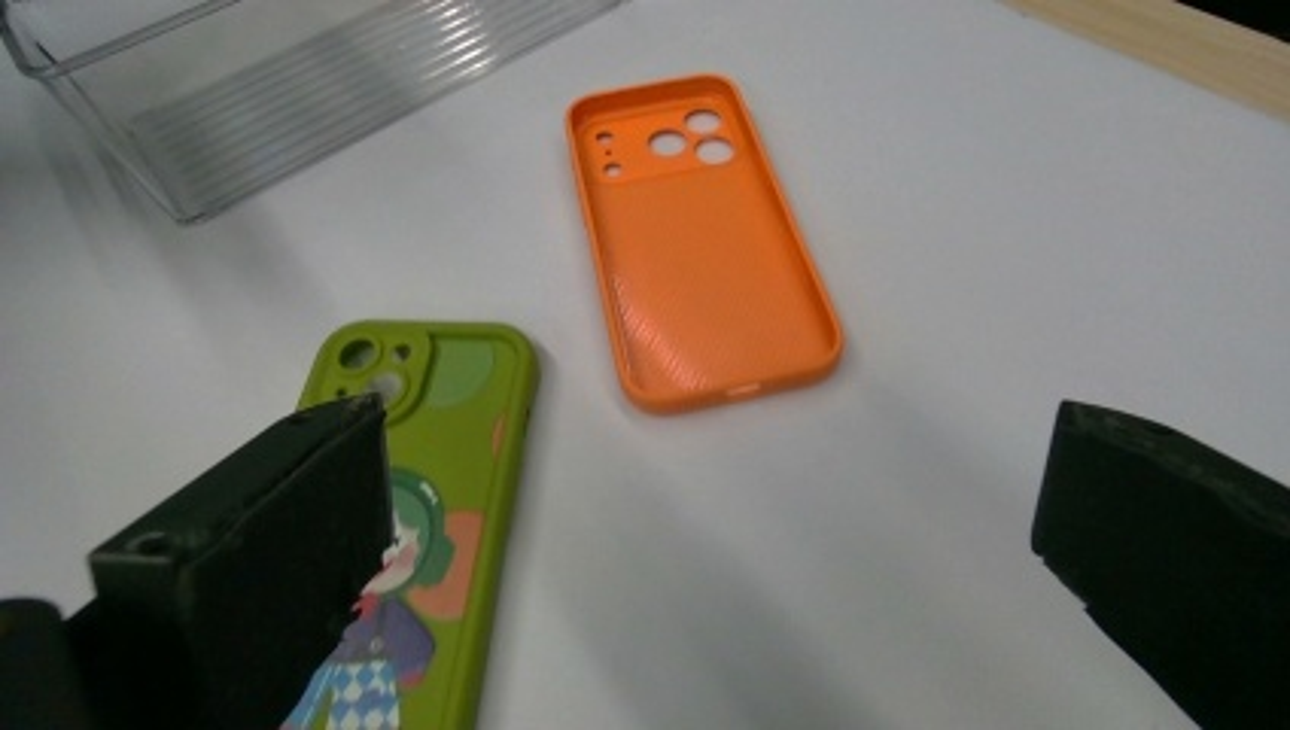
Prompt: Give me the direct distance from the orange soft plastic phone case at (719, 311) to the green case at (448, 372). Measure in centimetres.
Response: Approx. 9.5 centimetres

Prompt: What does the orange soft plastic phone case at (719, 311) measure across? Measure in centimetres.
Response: Approx. 7.4 centimetres

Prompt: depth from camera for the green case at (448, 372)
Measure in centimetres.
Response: Approx. 21.8 centimetres

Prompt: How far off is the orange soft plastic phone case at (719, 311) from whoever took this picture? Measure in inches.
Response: Approx. 9.2 inches

